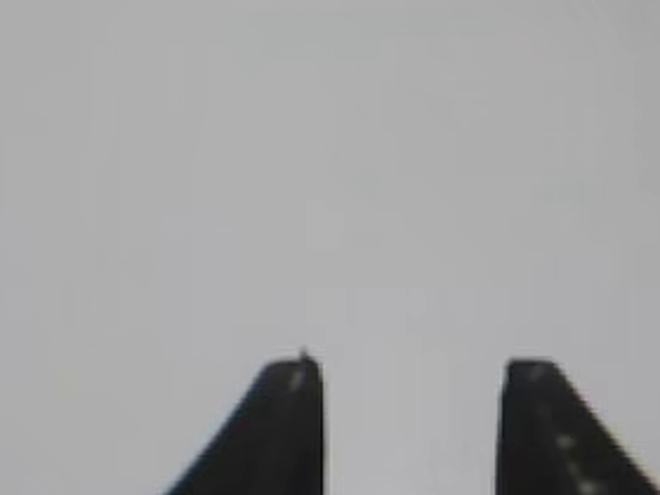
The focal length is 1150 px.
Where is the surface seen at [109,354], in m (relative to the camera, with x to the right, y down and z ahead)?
(-0.075, 0.036, 0.407)

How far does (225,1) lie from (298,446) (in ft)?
1.396

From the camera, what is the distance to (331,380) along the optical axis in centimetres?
39.4

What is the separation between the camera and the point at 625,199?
426mm

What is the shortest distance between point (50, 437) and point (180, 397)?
0.043 meters

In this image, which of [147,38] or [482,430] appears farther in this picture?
[147,38]

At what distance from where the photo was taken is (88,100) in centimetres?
47.7

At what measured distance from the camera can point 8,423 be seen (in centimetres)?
39.5

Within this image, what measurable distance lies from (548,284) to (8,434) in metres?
0.189

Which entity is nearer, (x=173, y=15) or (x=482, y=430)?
(x=482, y=430)

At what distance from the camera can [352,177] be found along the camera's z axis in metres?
0.442

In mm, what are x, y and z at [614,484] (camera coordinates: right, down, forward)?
(23, 19, 93)

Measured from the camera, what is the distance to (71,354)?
1.338 feet

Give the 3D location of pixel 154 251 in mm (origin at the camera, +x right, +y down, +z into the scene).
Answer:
(-64, 1, 430)

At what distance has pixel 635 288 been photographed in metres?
0.404

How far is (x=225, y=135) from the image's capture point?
18.11 inches

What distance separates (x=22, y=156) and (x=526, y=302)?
206mm

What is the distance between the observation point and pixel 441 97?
462 mm

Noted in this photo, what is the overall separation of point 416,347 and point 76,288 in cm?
12.4

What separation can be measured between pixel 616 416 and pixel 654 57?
0.538 ft
